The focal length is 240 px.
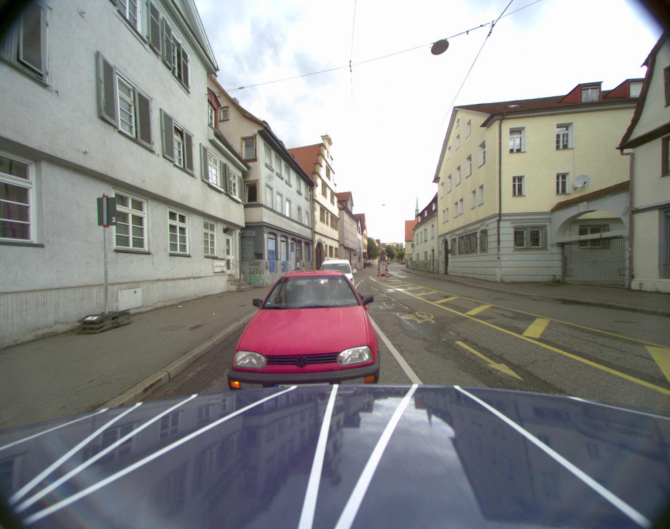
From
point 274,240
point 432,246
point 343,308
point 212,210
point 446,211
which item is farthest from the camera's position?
point 432,246

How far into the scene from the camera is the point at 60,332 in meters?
4.81

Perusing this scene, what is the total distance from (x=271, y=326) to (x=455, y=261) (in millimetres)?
23212

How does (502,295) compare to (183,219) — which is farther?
(502,295)

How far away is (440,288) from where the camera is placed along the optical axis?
14209mm

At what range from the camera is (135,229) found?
7015mm

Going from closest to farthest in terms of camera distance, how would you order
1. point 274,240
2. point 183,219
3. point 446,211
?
1. point 183,219
2. point 274,240
3. point 446,211

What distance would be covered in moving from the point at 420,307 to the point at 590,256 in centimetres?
1465

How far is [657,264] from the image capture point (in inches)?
382

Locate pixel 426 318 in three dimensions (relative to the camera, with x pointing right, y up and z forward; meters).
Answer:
(2.60, -1.49, 6.77)

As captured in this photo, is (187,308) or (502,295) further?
(502,295)

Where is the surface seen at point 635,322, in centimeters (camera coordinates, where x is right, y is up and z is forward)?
(799, -148, 628)

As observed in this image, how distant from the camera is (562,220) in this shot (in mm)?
14340

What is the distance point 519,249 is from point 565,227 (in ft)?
8.52

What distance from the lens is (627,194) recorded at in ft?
35.4

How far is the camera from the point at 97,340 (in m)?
4.88

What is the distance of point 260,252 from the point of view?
14192mm

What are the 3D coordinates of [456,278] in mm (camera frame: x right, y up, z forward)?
(10725, -964, 20970)

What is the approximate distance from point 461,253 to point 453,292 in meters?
10.4

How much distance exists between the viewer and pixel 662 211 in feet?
31.1

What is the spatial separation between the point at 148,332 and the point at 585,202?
65.4 ft

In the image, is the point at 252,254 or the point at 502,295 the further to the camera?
the point at 252,254

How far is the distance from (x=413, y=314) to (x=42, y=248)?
8836 millimetres
